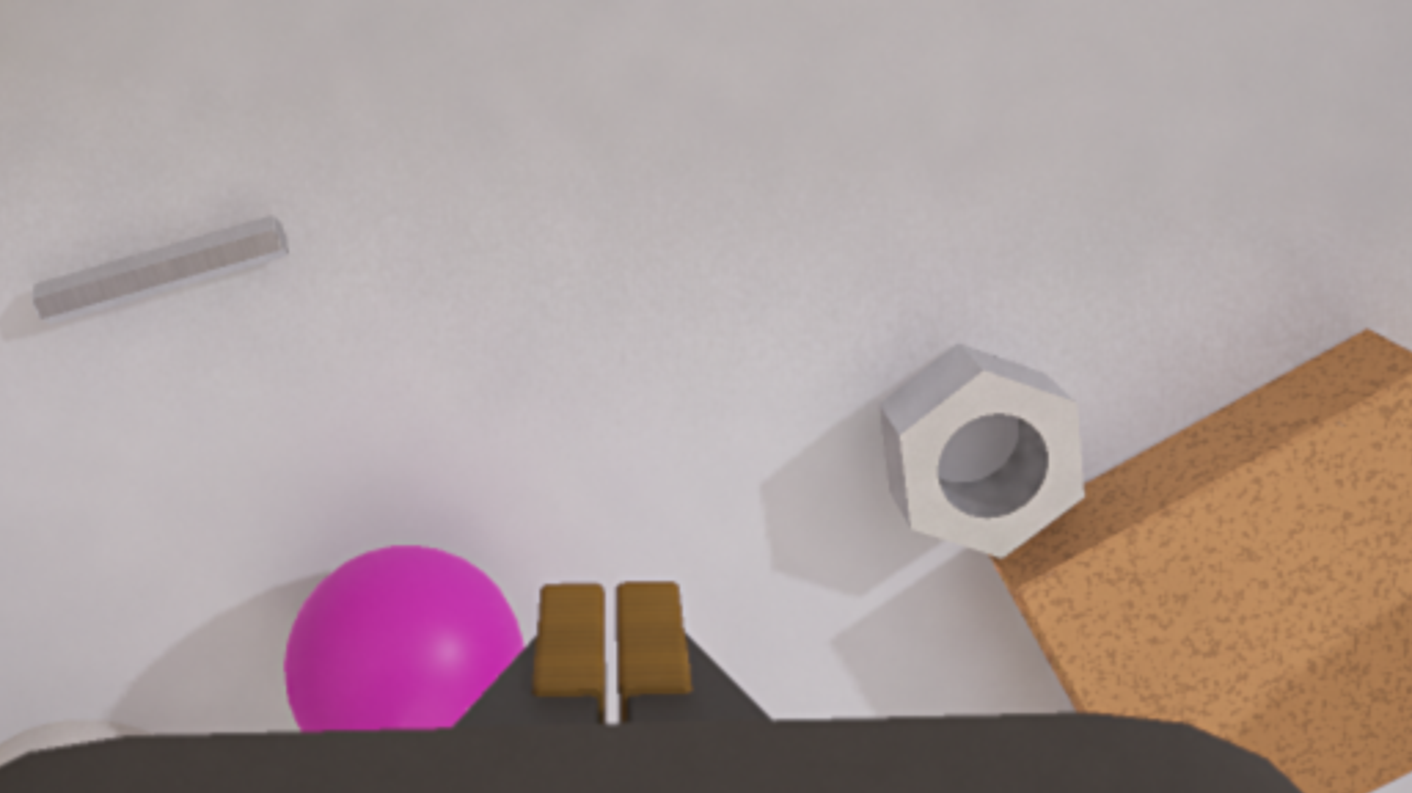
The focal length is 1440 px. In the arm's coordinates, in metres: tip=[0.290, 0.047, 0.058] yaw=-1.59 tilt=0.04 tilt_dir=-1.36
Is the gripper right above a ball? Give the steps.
Ball: pixel (397, 642)
Going straight down, the gripper lands at: (579, 311)
Error right in the image ≈ -0.033 m
Error up in the image ≈ -0.046 m
Image right, in the arm's axes = (cos(yaw), sin(yaw)) = (cos(-1.59), sin(-1.59)) = (-0.019, -1.000)
Image up, in the arm's axes = (-sin(yaw), cos(yaw)) = (1.000, -0.019)
Move = error right * image right + error up * image up = -0.033 * (-0.019, -1.000) + (-0.046) * (1.000, -0.019) = (-0.045, 0.034) m
Goal = tip + move = (0.290, 0.047) + (-0.045, 0.034) = (0.245, 0.081) m
Distance to move = sqrt((-0.045)^2 + 0.034^2) = 0.056 m
Lined up (within 0.02 m)? 0.056 >= 0.02, so no
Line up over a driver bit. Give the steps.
Driver bit: pixel (161, 271)
Going straight down, the gripper lands at: (579, 311)
Error right in the image ≈ -0.072 m
Error up in the image ≈ 0.012 m
Image right, in the arm's axes = (cos(yaw), sin(yaw)) = (cos(-1.59), sin(-1.59)) = (-0.019, -1.000)
Image up, in the arm's axes = (-sin(yaw), cos(yaw)) = (1.000, -0.019)
Move = error right * image right + error up * image up = -0.072 * (-0.019, -1.000) + 0.012 * (1.000, -0.019) = (0.013, 0.072) m
Goal = tip + move = (0.290, 0.047) + (0.013, 0.072) = (0.303, 0.119) m
Distance to move = sqrt(0.013^2 + 0.072^2) = 0.073 m
Lined up to begin with (within 0.02 m)? 0.073 >= 0.02, so no
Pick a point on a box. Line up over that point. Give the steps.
Box: pixel (1292, 576)
Going straight down, the gripper lands at: (579, 311)
Error right in the image ≈ 0.128 m
Error up in the image ≈ -0.049 m
Image right, in the arm's axes = (cos(yaw), sin(yaw)) = (cos(-1.59), sin(-1.59)) = (-0.019, -1.000)
Image up, in the arm's axes = (-sin(yaw), cos(yaw)) = (1.000, -0.019)
Move = error right * image right + error up * image up = 0.128 * (-0.019, -1.000) + (-0.049) * (1.000, -0.019) = (-0.051, -0.127) m
Goal = tip + move = (0.290, 0.047) + (-0.051, -0.127) = (0.239, -0.080) m
Distance to move = sqrt((-0.051)^2 + (-0.127)^2) = 0.137 m
Lined up to begin with (within 0.02 m)? 0.137 >= 0.02, so no
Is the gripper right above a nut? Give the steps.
Nut: pixel (995, 497)
Going straight down, the gripper lands at: (579, 311)
Error right in the image ≈ 0.077 m
Error up in the image ≈ -0.037 m
Image right, in the arm's axes = (cos(yaw), sin(yaw)) = (cos(-1.59), sin(-1.59)) = (-0.019, -1.000)
Image up, in the arm's axes = (-sin(yaw), cos(yaw)) = (1.000, -0.019)
Move = error right * image right + error up * image up = 0.077 * (-0.019, -1.000) + (-0.037) * (1.000, -0.019) = (-0.038, -0.076) m
Goal = tip + move = (0.290, 0.047) + (-0.038, -0.076) = (0.252, -0.029) m
Distance to move = sqrt((-0.038)^2 + (-0.076)^2) = 0.085 m
Lined up (within 0.02 m)? 0.085 >= 0.02, so no
